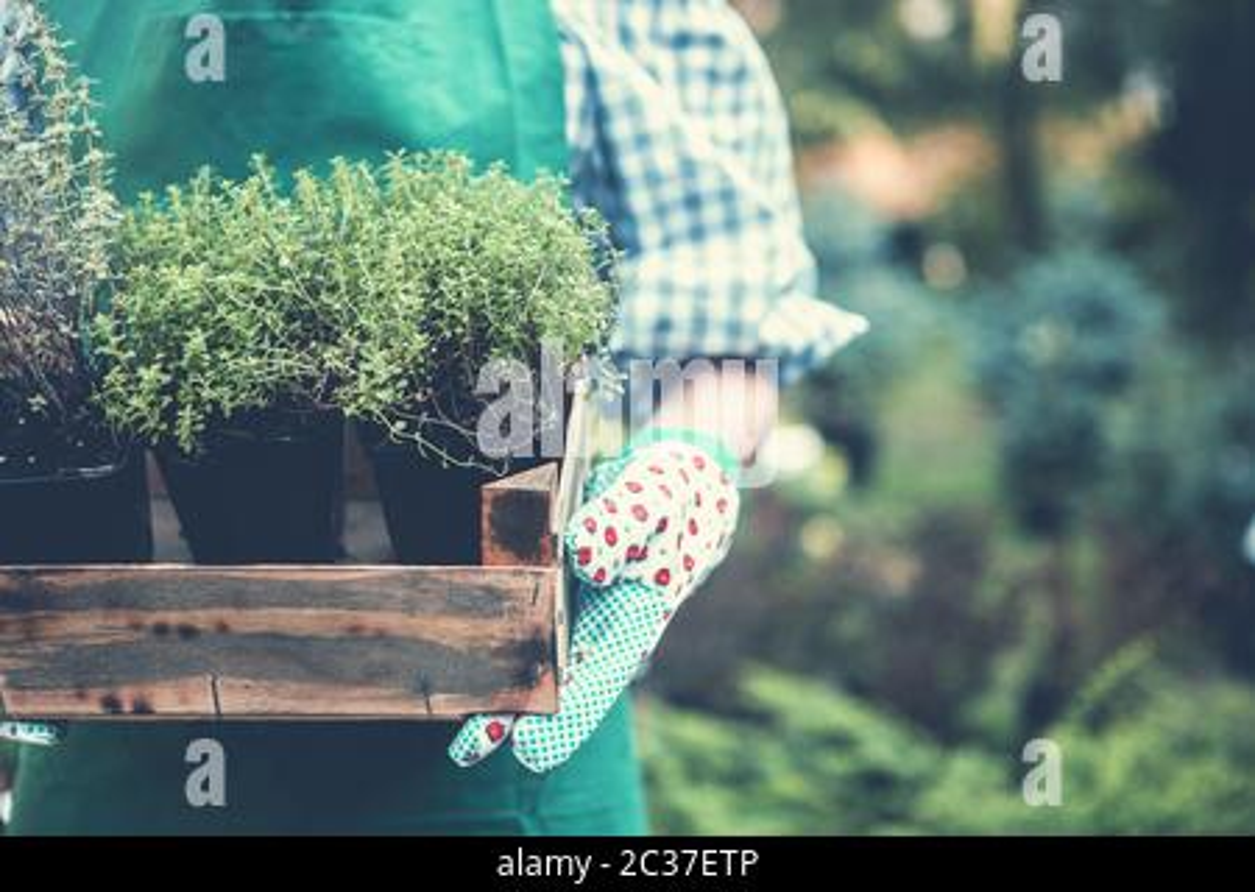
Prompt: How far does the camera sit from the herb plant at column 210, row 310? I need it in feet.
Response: 4.3 feet.

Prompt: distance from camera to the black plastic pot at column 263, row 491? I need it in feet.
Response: 4.4 feet.

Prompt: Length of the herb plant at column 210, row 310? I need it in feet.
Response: 0.5 feet.

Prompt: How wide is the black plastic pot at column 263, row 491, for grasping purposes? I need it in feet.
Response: 0.3 feet.

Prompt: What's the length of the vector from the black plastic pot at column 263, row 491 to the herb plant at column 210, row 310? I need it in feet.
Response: 0.3 feet.

